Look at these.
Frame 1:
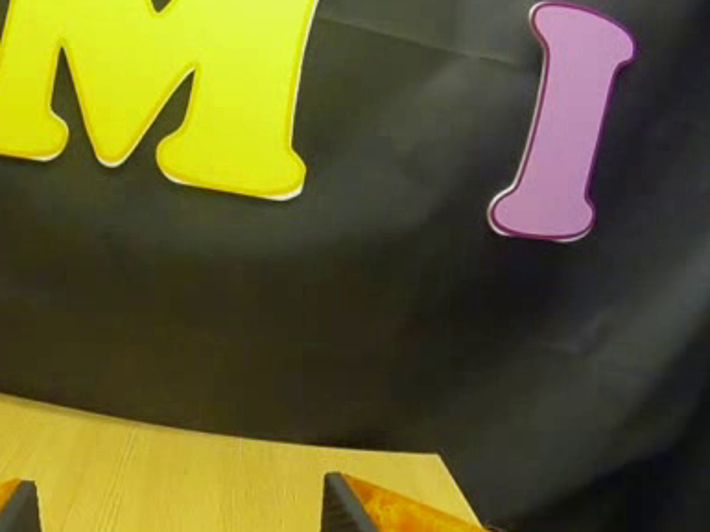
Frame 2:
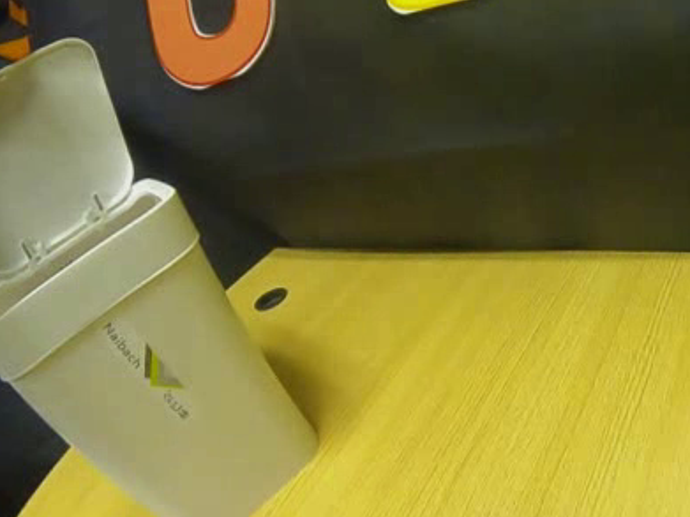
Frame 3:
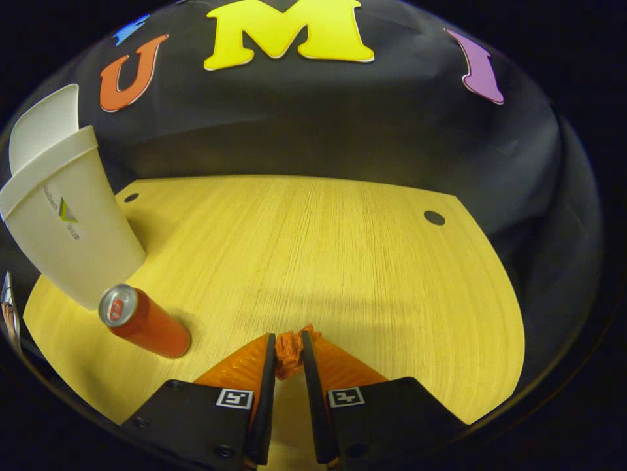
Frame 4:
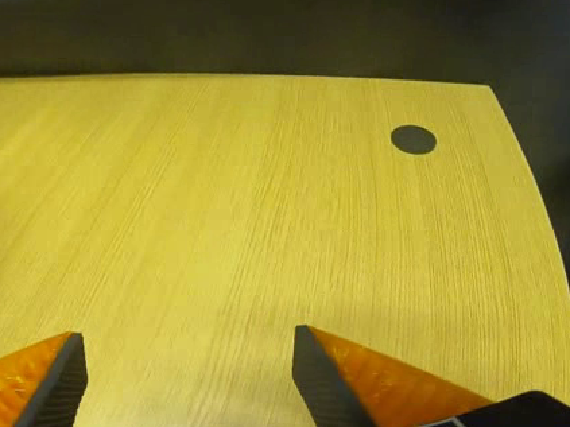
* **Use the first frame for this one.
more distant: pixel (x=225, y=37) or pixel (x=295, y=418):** Pixel (x=295, y=418).
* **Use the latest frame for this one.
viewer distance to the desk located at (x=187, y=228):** 401 millimetres.
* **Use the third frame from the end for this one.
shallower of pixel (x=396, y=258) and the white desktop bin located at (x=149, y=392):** The white desktop bin located at (x=149, y=392).
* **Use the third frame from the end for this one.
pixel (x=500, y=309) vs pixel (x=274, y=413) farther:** Pixel (x=500, y=309).
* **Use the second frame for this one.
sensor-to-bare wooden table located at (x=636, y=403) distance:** 386 millimetres.
